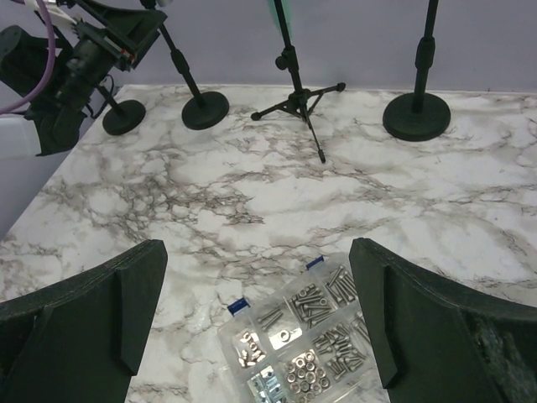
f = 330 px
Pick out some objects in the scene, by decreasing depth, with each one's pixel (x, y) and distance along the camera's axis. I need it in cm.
black round base stand: [116, 122]; 78.2 cm
black tripod: [205, 110]; 72.0 cm
black round base stand: [216, 107]; 71.6 cm
black tripod: [295, 105]; 58.8 cm
black round base stand: [398, 119]; 56.9 cm
black tripod: [419, 115]; 56.0 cm
clear plastic organizer box: [308, 340]; 42.2 cm
silver metal nut: [310, 378]; 39.7 cm

